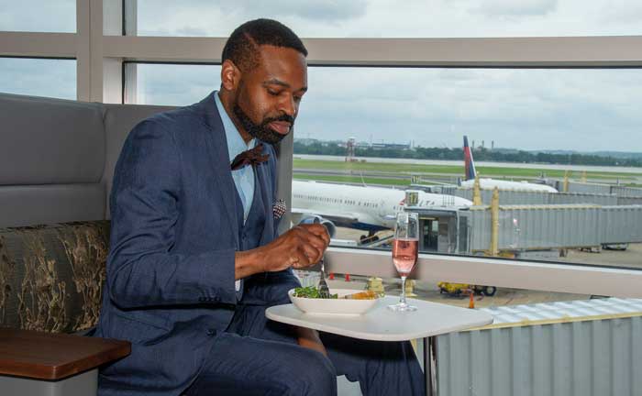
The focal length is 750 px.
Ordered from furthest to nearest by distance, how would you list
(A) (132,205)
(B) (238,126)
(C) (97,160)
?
1. (C) (97,160)
2. (B) (238,126)
3. (A) (132,205)

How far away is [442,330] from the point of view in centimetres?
165

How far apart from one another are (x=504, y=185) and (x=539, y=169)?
0.53ft

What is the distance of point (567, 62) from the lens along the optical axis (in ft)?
9.29

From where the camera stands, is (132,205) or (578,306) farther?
(578,306)

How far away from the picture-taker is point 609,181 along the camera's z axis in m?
2.97

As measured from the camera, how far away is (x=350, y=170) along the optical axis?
3.25m

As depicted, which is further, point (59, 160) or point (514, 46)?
point (514, 46)

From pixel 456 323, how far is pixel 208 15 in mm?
2141

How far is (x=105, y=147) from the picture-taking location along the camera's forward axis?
8.32ft

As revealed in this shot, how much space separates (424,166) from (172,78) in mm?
1230

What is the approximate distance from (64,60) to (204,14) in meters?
0.70

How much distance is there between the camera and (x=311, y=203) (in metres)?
3.33

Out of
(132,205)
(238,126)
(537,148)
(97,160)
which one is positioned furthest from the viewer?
(537,148)

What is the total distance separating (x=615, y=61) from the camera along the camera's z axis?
2.74 metres

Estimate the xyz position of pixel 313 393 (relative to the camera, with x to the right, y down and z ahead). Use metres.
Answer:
(-0.02, 0.46, 1.75)

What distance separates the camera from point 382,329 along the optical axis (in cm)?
164

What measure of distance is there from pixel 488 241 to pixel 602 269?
1.57 ft

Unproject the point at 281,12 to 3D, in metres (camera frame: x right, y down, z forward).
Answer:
(-0.18, -0.82, 3.28)

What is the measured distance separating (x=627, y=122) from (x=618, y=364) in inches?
46.7

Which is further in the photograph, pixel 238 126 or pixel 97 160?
pixel 97 160

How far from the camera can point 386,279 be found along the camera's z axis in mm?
3143

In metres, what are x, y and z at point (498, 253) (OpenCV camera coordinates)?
(0.75, 0.24, 3.16)
